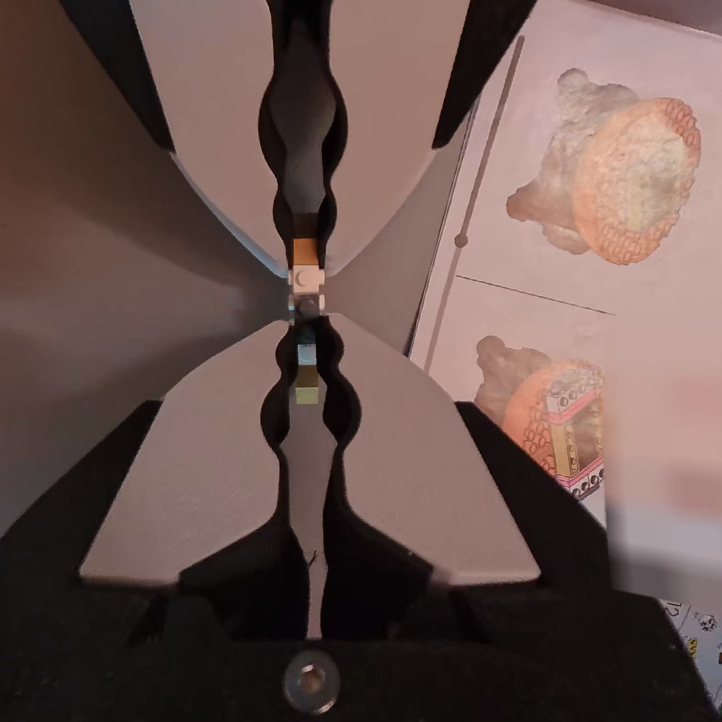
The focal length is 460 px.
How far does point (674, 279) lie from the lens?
187 mm

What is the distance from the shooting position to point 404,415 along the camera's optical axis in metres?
0.092

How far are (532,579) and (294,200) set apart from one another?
0.144 m

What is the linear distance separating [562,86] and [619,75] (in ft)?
0.065

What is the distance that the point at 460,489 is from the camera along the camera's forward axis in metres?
0.078

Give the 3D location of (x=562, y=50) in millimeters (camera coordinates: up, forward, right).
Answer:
(107, 168, 68)

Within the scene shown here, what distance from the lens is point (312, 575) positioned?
196 mm

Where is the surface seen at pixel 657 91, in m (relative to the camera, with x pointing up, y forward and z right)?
(0.094, 0.174, 0.102)

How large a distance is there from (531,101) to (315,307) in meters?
0.109

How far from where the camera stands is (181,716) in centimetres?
4.5

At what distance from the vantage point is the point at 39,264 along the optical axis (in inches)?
6.42

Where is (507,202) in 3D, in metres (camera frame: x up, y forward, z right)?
(0.058, 0.176, 0.052)

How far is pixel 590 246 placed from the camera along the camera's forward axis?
182 millimetres

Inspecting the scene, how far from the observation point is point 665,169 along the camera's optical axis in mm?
180

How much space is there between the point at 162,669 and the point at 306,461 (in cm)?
13.9

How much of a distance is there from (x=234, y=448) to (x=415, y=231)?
12.1 centimetres

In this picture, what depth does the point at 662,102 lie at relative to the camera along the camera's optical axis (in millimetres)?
175
